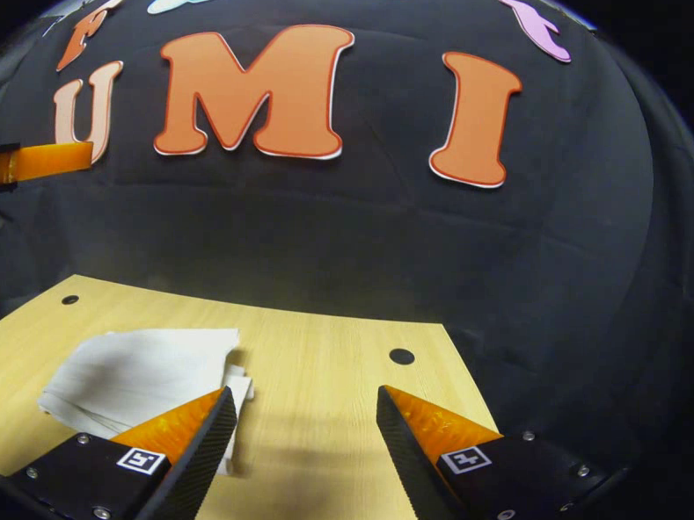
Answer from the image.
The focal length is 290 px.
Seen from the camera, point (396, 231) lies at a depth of 46.7 centimetres.
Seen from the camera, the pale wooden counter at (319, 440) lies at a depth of 26.0 centimetres.
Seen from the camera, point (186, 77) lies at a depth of 34.3 centimetres.
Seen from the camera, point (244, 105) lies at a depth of 37.7 centimetres.
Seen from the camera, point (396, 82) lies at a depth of 36.7 centimetres.
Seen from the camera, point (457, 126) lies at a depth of 39.3 centimetres.
